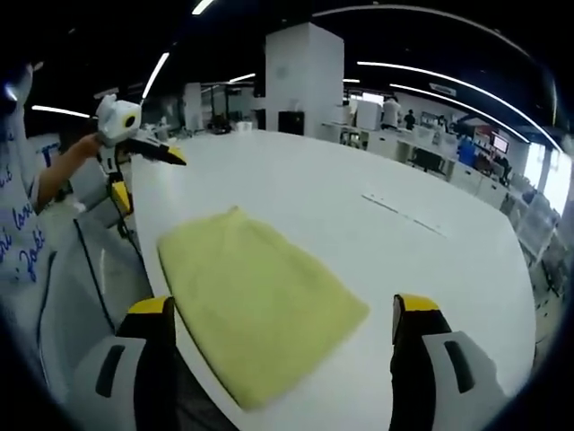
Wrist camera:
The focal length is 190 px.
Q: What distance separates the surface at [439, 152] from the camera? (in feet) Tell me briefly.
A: 5.2 feet from the camera.
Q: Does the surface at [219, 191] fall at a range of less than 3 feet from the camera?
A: yep
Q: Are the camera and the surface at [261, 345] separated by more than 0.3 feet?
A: yep
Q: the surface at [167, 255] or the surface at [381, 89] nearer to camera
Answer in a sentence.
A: It looks like the surface at [167, 255] is nearer.
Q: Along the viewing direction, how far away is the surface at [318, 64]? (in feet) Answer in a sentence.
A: The surface at [318, 64] sits about 7.4 feet away.
